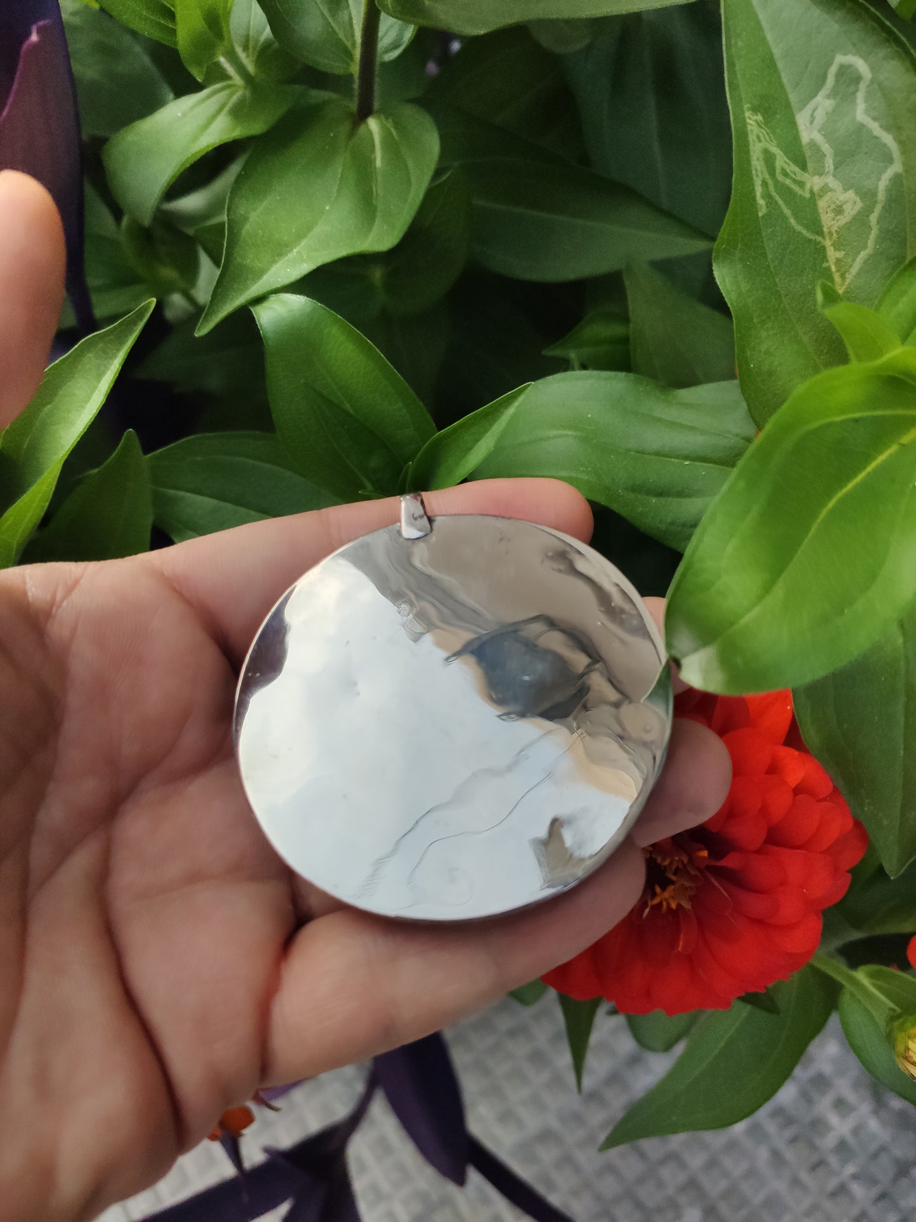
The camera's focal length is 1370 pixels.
- Find the depth of the green leaf seen at <552, 209>.
- About 29.3 cm
- Depth comparison between the silver pendant and the dark purple leaf seen at <428, 1103>: which is farther?
- The dark purple leaf
- Tell me whether point <513, 216> is closer to the camera than the orange flower center. Write 1 for yes and 0 for no.
- 0
